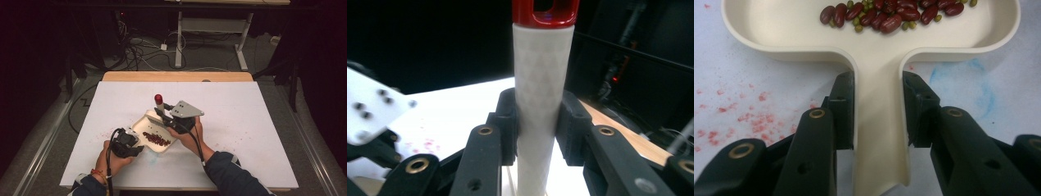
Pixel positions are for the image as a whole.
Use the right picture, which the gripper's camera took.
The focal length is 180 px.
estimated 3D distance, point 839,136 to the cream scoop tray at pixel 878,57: 55 millimetres
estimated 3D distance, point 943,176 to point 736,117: 120 millimetres
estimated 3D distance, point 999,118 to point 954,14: 75 millimetres
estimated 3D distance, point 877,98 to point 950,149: 51 millimetres
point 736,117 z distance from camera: 109 millimetres
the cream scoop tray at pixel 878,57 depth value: 108 millimetres
